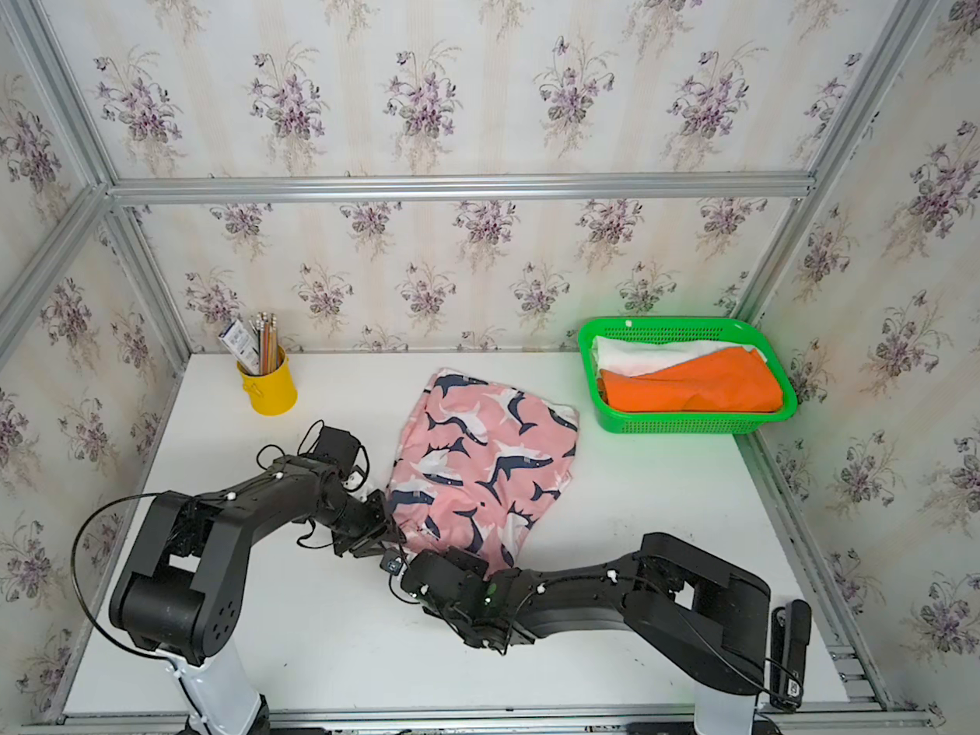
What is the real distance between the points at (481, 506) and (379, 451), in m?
0.218
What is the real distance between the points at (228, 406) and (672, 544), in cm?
89.3
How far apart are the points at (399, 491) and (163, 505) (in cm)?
50.0
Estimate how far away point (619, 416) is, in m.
1.011
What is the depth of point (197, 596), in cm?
48.2
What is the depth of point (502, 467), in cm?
101.3
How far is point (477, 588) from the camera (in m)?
0.707
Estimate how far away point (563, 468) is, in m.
1.005
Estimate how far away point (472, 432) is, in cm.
108.4
